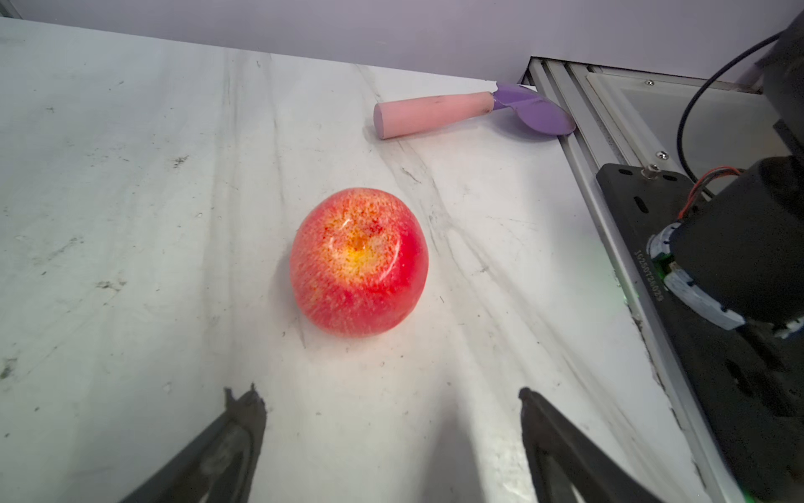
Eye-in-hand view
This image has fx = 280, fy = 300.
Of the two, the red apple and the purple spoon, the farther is the purple spoon.
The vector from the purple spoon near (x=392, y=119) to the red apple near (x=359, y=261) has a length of six inches.
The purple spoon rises one inch from the table.
